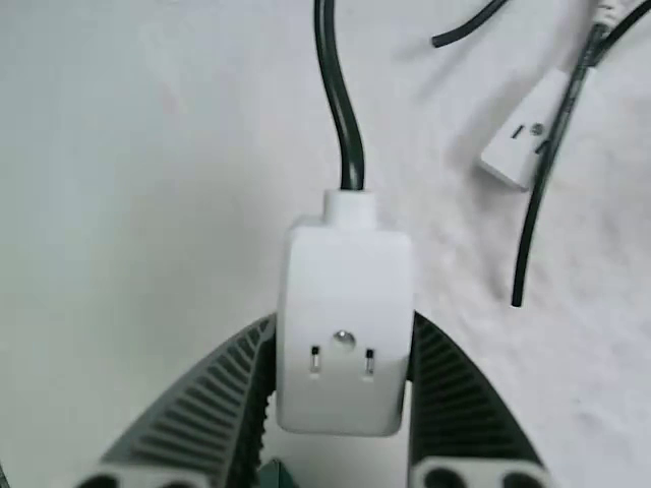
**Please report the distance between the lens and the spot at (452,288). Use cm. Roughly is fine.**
Depth: 22 centimetres.

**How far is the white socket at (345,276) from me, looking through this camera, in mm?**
109 millimetres.

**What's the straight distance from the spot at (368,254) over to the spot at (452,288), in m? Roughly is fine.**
Roughly 0.12 metres in a straight line.

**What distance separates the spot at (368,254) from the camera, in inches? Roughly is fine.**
Maybe 4 inches.

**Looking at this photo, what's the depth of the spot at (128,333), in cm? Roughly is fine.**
It's roughly 28 centimetres from the lens.

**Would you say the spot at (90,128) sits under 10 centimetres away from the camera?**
no

